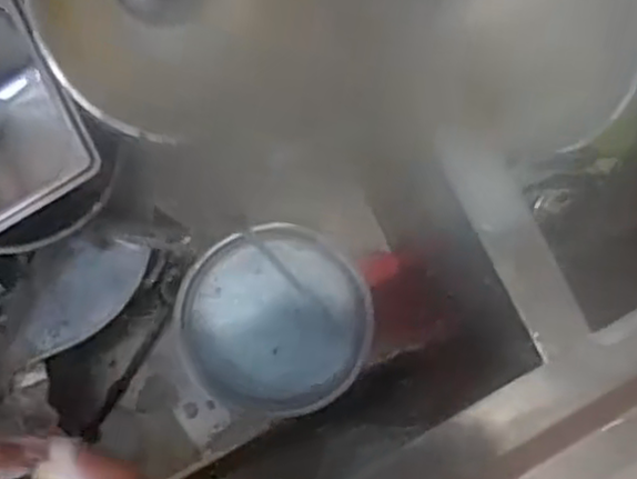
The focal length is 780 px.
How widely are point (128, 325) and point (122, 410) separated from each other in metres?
0.086

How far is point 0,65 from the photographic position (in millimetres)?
716

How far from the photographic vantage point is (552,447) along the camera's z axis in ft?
1.598

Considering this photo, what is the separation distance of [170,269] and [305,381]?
0.176m

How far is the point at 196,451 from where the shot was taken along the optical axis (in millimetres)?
792

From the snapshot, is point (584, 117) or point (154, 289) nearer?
point (584, 117)

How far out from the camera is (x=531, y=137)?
2.289 ft

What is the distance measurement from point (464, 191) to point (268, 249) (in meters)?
0.290

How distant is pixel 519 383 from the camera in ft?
1.630

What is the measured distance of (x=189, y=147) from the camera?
2.378 ft

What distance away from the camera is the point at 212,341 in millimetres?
771

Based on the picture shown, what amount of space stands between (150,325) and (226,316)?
0.085 meters

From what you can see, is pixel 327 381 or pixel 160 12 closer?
pixel 160 12

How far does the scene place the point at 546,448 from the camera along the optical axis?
19.14 inches

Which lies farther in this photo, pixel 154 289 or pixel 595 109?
pixel 154 289

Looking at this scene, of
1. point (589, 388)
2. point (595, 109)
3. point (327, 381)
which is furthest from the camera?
point (327, 381)

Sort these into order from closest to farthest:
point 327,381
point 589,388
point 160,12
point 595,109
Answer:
point 160,12, point 589,388, point 595,109, point 327,381

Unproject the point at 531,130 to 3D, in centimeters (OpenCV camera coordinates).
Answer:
(19.2, -9.8, 69.7)

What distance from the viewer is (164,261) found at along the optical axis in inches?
31.52

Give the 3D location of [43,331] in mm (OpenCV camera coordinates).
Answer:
(-242, 83, 705)

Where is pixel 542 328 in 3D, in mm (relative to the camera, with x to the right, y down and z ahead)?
(148, 59, 502)

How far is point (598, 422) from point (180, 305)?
40.7cm

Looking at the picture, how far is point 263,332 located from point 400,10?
1.540ft
